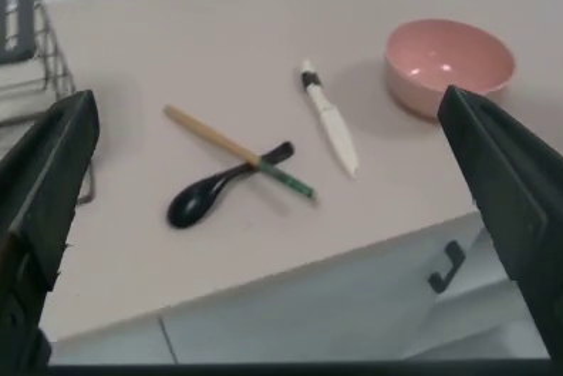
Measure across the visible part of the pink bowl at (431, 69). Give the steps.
Actual size ~ 14.8 cm
Edges: (387, 69), (513, 69)
Size in pixels = 513 - 387 = 126 px
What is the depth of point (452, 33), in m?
0.593
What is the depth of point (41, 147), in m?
0.099
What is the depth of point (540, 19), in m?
0.740
